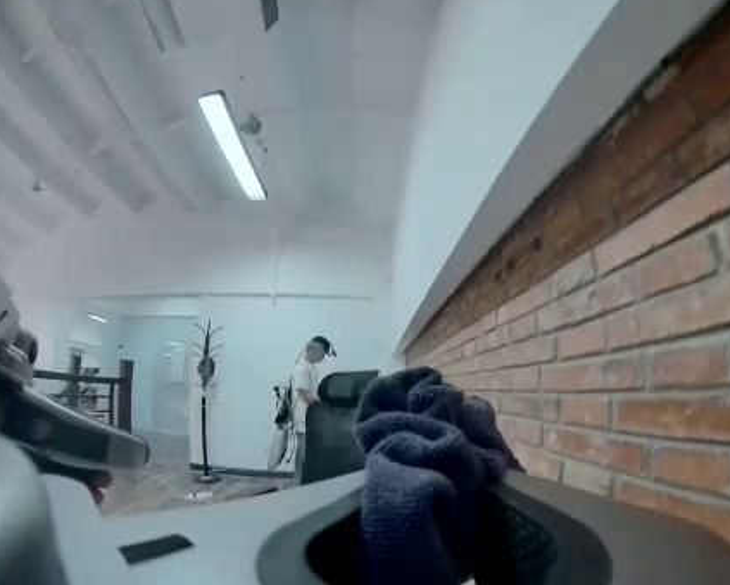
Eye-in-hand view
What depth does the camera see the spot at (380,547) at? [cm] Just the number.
5.2
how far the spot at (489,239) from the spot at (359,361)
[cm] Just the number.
273.0
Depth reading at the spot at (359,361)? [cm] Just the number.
313.3
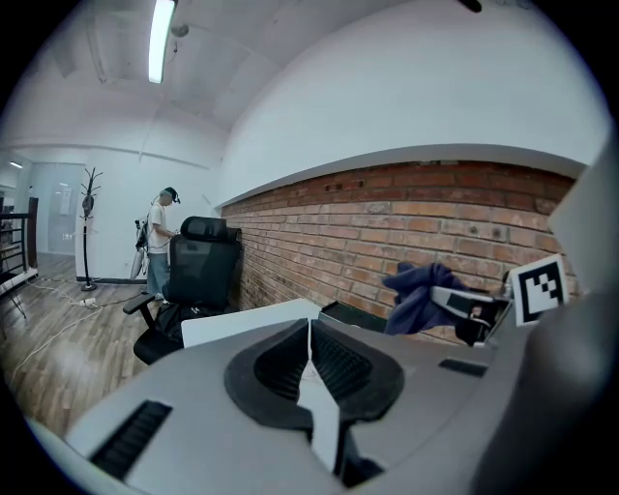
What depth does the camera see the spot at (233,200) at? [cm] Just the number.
164.1
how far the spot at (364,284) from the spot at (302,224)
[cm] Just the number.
50.0
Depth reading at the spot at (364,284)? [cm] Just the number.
58.8
